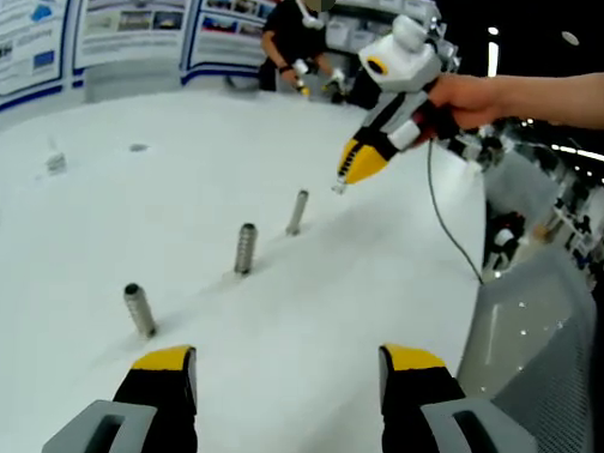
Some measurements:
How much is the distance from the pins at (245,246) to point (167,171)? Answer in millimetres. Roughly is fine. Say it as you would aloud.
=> Two hundred thirty-six millimetres
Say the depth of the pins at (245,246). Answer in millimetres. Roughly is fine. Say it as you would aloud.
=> Two hundred twenty-two millimetres
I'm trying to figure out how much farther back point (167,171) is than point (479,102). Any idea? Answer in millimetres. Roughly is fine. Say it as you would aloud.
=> One hundred forty-five millimetres
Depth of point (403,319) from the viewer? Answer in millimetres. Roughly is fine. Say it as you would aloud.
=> Two hundred fifty millimetres
